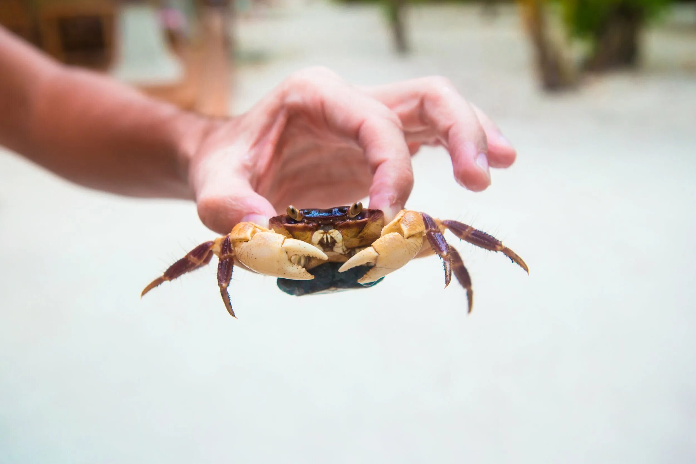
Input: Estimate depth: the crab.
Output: ~0.34 m
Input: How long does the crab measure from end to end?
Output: ~0.17 m
